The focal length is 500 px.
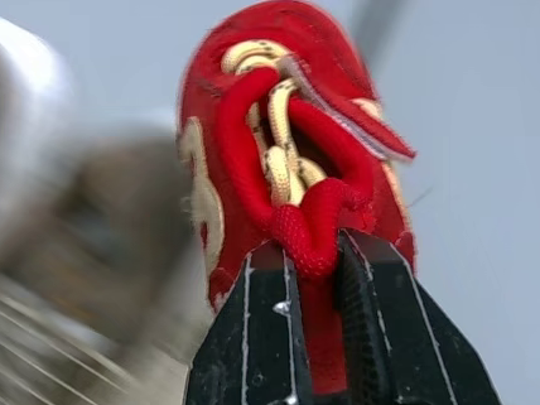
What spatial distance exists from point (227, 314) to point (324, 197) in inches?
1.41

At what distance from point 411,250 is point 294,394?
0.07 metres

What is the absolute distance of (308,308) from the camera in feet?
0.29

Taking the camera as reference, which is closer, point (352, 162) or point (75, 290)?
point (352, 162)

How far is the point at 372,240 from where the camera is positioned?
8.8cm

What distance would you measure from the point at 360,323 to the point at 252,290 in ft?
0.05

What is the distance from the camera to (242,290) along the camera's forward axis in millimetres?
74

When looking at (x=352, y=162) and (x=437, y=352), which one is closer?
(x=437, y=352)

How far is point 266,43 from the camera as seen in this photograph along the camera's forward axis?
0.461 ft

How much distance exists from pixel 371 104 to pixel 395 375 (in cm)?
9.1

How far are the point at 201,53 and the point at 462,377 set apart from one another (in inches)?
4.48

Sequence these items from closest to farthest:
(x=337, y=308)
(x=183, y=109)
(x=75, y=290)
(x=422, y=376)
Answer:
(x=422, y=376)
(x=337, y=308)
(x=183, y=109)
(x=75, y=290)

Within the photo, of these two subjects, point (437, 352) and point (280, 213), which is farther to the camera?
point (280, 213)

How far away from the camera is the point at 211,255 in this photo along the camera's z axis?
0.11 metres

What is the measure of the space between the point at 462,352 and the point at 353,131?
6.7 cm

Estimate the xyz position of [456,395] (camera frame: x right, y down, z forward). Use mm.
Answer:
(23, 24, 60)

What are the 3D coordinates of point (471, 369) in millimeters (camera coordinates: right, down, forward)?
(26, 22, 64)

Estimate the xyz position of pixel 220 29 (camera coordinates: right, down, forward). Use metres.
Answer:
(-0.016, -0.054, 0.155)

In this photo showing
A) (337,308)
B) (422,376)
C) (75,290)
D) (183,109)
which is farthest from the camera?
(75,290)

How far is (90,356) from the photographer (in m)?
0.25

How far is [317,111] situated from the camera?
0.12 m

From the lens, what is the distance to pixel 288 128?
4.45 inches

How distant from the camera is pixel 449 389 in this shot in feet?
0.20
